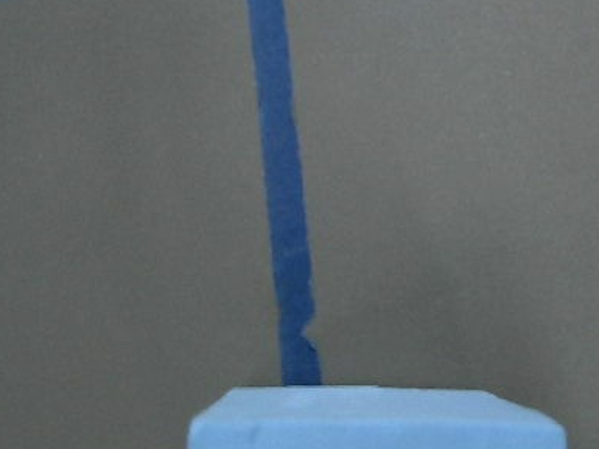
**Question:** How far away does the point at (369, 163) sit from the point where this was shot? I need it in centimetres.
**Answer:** 18.8 centimetres

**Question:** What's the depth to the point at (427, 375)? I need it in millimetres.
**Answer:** 181 millimetres

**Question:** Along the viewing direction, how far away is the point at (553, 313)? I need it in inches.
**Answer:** 7.1 inches

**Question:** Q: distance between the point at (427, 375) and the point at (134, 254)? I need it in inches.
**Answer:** 3.2 inches

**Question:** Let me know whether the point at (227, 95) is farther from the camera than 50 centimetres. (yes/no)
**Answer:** no

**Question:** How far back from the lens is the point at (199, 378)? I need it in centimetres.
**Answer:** 18.3 centimetres

